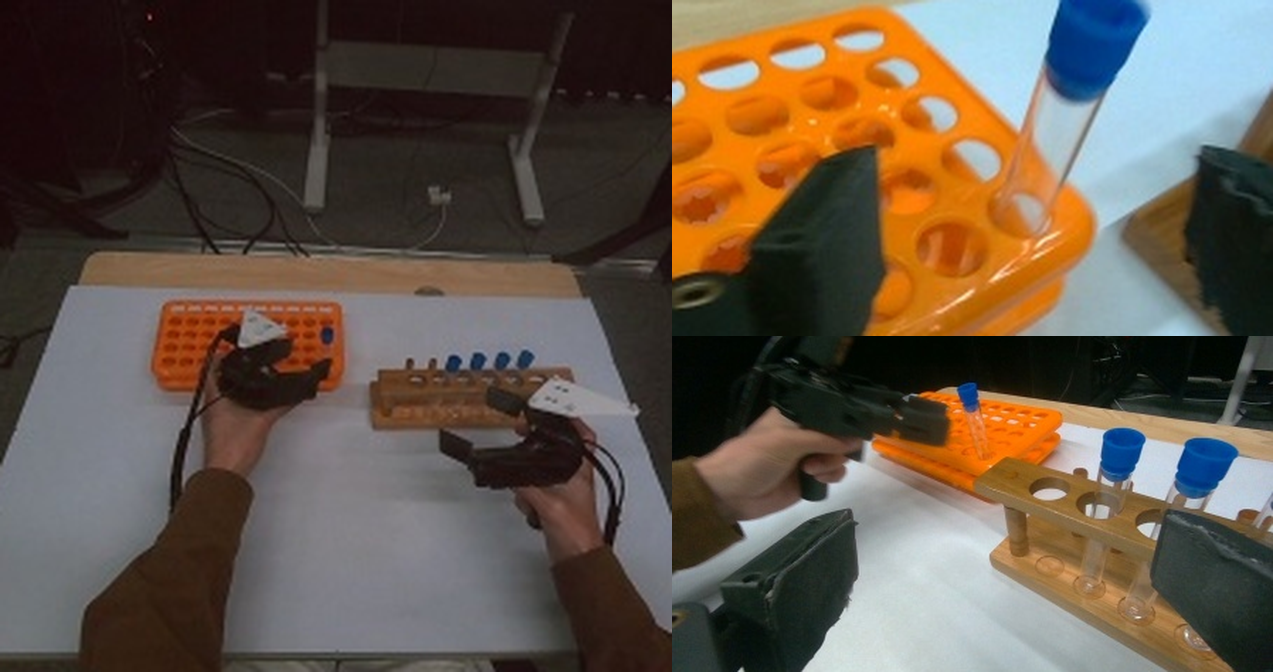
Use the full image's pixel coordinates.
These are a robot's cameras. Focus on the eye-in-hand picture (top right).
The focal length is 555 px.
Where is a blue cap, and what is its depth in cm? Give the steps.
Pixel: (1095, 36)
Edge pixels: (1055, 23), (1125, 58)
Size in the image = sqrt((1125 - 1055)**2 + (58 - 23)**2) = 78 px
Real size ~ 1.4 cm
Distance = focal length * real size / size in the image = 555 * 1.4 / 78 = 10.0 cm
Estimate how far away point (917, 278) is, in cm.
13.3
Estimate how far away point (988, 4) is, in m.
0.316
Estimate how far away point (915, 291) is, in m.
0.131
